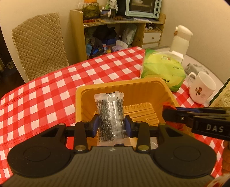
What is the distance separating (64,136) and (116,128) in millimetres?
77

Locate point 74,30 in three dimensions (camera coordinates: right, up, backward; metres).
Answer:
(-0.352, 0.560, -0.842)

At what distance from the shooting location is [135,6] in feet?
2.468

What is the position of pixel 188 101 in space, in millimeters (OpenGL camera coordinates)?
(253, -36, -287)

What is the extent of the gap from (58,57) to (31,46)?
0.279 m

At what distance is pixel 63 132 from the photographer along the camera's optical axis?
0.078 metres

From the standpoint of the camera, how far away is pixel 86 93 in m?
0.227

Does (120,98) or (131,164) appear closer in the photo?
(131,164)

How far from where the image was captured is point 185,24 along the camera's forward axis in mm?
712

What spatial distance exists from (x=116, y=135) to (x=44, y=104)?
9.53 inches

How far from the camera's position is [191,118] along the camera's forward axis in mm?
105

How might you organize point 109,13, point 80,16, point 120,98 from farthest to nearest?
1. point 109,13
2. point 80,16
3. point 120,98

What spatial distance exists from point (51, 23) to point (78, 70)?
25.36 inches

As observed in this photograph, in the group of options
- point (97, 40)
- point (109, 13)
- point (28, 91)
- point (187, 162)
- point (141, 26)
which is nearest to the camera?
point (187, 162)

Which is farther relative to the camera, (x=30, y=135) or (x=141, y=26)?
(x=141, y=26)

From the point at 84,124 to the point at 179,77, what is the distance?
28.6 cm

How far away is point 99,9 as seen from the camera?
863 millimetres

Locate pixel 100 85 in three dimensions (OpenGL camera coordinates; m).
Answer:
(-0.027, 0.012, -0.234)

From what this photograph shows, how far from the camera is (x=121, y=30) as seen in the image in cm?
113.8

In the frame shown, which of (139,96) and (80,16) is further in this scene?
(80,16)

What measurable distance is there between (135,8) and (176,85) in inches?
35.10

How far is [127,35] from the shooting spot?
103.0cm

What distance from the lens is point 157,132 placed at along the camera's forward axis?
87 millimetres
